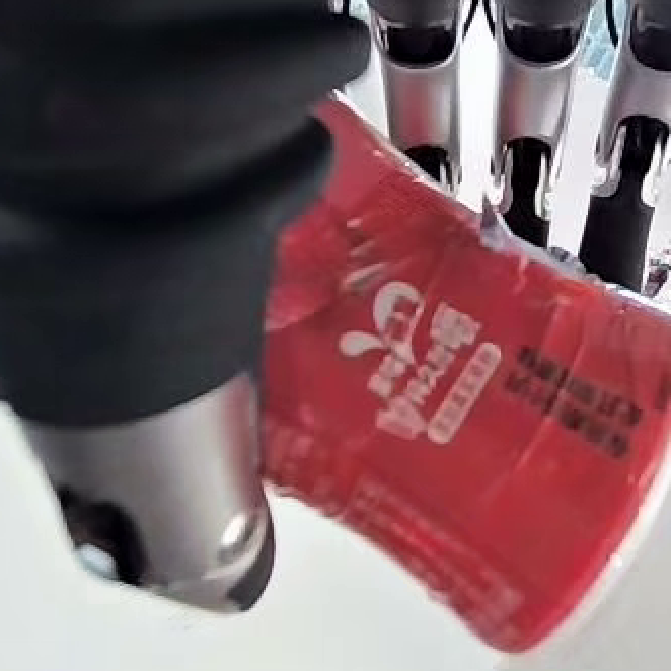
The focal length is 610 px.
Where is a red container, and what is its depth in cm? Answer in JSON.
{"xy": [473, 404], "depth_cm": 8.9}
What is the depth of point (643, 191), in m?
0.154
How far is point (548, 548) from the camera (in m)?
0.084
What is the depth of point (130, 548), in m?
0.071
